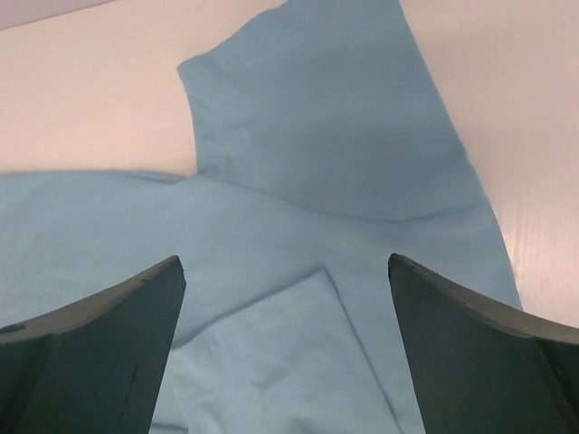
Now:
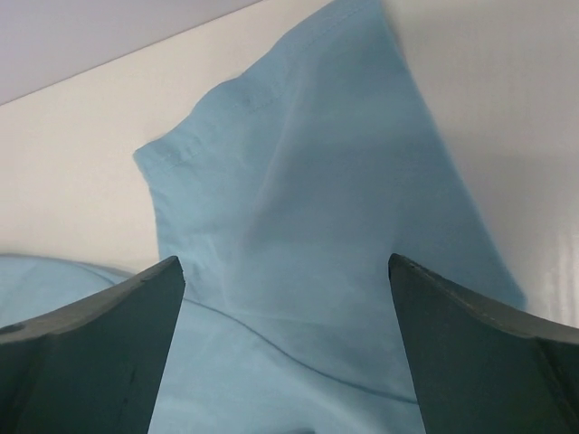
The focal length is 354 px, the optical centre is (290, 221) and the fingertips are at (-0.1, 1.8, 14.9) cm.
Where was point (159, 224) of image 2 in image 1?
[196, 124]
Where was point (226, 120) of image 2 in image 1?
[265, 40]
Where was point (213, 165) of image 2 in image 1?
[250, 75]
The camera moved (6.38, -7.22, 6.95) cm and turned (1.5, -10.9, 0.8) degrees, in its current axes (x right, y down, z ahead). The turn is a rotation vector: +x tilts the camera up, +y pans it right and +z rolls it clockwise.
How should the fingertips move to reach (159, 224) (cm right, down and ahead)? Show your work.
Same point in image 1: (196, 124)
Lens distortion: small
With the camera's turn undone = (196, 124) rotated by (-1.5, 10.9, -0.8) degrees = (265, 138)
Disparity in x = 265 - 159 = 106 px
Pixels from centre = 265 - 290 = -25 px
Depth = (focal length × move right - pixels from centre × move ahead) / disparity = (354 × 6.38 - (-25) × 6.95) / 106 = (2258.52 - (-173.75)) / 106 = 2432.27 / 106 = 22.9 cm
Right of the camera = (x - centre x) × depth / focal length = (159 - 290) × 22.9 / 354 = -8.5 cm
Down from the camera = (y - centre y) × depth / focal length = (224 - 221) × 22.9 / 354 = 0.2 cm
From the fingertips = (right, down, depth) - fingertips = (-8.5, 0.2, 22.9) - (-0.1, 1.8, 14.9) = (-8.4, -1.6, 8.0) cm
Is that point where the fingertips would close? no
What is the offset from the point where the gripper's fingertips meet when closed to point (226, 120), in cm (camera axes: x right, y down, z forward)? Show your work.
Same point in image 1: (265, 40)
Lens distortion: small
With the camera's turn undone = (265, 40) rotated by (-1.5, 10.9, -0.8) degrees = (330, 51)
Disparity in x = 330 - 226 = 104 px
Pixels from centre = 330 - 290 = 40 px
Depth = (focal length × move right - pixels from centre × move ahead) / disparity = (354 × 6.38 - 40 × 6.95) / 104 = (2258.52 - 278) / 104 = 1980.52 / 104 = 19.0 cm
Right of the camera = (x - centre x) × depth / focal length = (226 - 290) × 19.0 / 354 = -3.4 cm
Down from the camera = (y - centre y) × depth / focal length = (120 - 221) × 19.0 / 354 = -5.4 cm
From the fingertips = (right, down, depth) - fingertips = (-3.4, -5.4, 19.0) - (-0.1, 1.8, 14.9) = (-3.3, -7.2, 4.1) cm
Is that point where the fingertips would close? no
